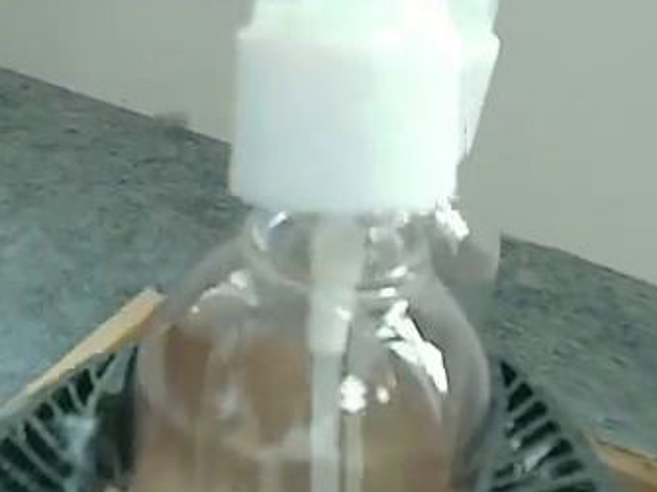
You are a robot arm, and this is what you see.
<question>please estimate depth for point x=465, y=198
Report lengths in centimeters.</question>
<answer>approximately 36 cm</answer>
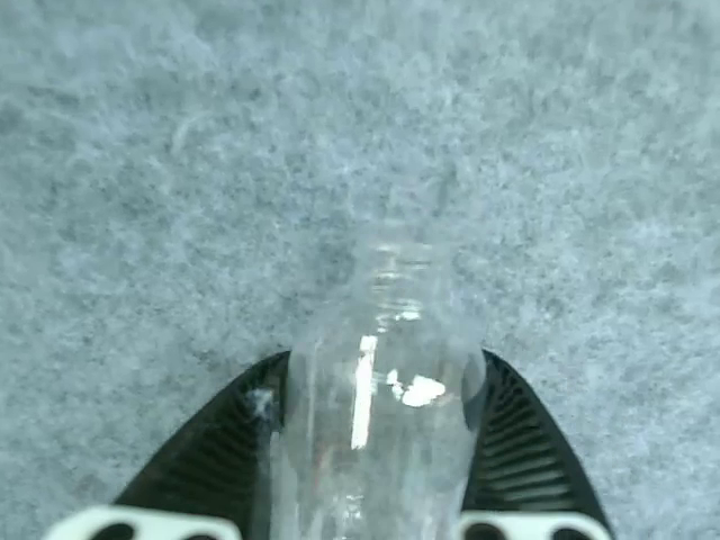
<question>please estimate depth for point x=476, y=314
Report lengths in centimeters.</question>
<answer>approximately 12 cm</answer>
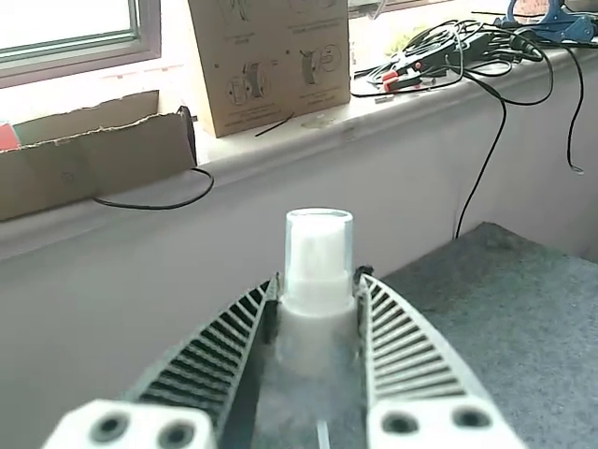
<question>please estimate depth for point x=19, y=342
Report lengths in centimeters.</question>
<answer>approximately 38 cm</answer>
